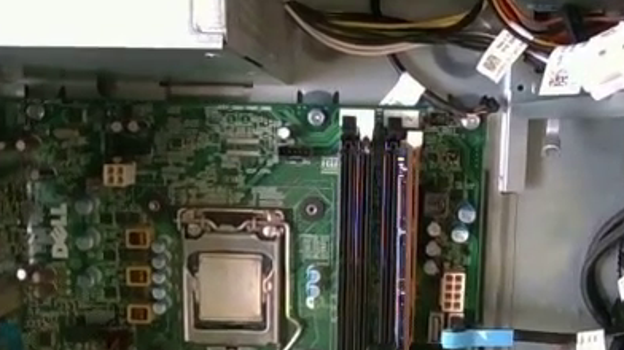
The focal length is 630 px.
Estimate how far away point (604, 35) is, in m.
0.182
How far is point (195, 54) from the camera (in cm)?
16.4
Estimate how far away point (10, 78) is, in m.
0.280
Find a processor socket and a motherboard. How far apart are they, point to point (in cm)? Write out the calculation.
Processor socket: pixel (236, 276), depth ≈ 29.8 cm
Motherboard: pixel (207, 260), depth ≈ 29.7 cm
Gap in the image plane ≈ 1.5 cm
Depth gap = 29.8 - 29.7 = 0.1 cm
Distance = √(gap in the image plane² + depth gap²) = √(1.5² + 0.1²) = 1.5 cm
